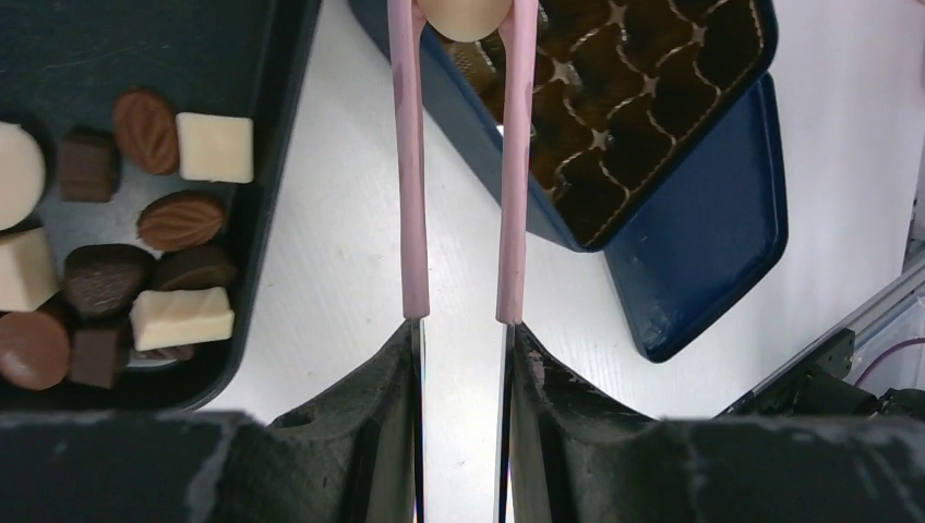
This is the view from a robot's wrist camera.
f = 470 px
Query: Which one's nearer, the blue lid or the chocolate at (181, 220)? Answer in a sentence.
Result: Looking at the blue lid and the chocolate at (181, 220), the camera sits closer to the chocolate.
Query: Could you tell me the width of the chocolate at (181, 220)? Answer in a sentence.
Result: The span of the chocolate at (181, 220) from edge to edge is 2.4 centimeters.
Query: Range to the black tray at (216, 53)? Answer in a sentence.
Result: The black tray at (216, 53) has a depth from the camera of 20.0 centimeters.
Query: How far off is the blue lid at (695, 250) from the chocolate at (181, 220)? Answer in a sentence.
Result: The chocolate at (181, 220) and the blue lid at (695, 250) are 36.0 centimeters apart.
